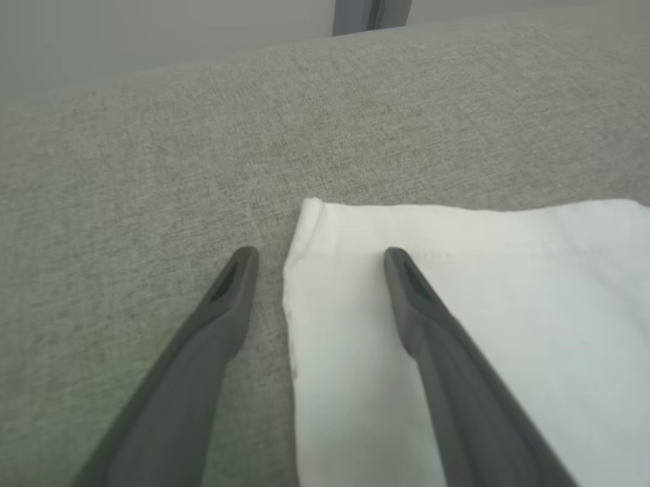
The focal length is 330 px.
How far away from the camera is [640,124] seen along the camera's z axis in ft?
0.45

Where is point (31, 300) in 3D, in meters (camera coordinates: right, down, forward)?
(-0.085, 0.017, 0.095)

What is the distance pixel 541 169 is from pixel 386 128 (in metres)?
0.06

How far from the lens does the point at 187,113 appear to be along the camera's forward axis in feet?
0.43

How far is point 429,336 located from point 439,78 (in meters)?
0.12

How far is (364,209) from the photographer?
0.11 m

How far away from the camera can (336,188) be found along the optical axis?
0.378 feet

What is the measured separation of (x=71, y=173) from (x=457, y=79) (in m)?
0.16

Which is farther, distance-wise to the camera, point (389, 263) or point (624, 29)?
point (624, 29)

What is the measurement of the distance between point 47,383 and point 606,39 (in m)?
0.29

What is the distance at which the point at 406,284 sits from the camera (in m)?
0.09

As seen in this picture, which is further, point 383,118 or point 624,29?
point 624,29

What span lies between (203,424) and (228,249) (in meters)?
0.05

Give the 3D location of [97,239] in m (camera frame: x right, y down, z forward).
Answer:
(-0.071, -0.001, 0.104)

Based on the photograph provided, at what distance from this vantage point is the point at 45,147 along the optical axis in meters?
0.12

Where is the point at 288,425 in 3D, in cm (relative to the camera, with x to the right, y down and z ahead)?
(-0.9, 4.6, 8.4)

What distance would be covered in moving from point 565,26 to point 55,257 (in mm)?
265

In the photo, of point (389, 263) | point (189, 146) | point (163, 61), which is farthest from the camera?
point (163, 61)

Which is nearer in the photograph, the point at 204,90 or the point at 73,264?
the point at 73,264

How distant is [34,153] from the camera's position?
12.0 cm

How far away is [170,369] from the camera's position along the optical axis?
0.06 metres

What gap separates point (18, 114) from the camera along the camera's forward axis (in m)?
0.13

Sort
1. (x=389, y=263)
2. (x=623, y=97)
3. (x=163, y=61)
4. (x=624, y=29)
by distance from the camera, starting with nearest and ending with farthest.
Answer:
(x=389, y=263) → (x=623, y=97) → (x=624, y=29) → (x=163, y=61)
